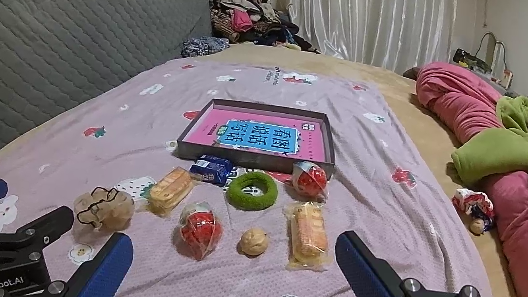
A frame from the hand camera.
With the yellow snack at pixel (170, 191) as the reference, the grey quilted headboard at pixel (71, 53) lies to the left in the picture.
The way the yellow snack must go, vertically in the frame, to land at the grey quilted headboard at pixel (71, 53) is up.
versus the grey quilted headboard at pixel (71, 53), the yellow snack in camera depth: closer
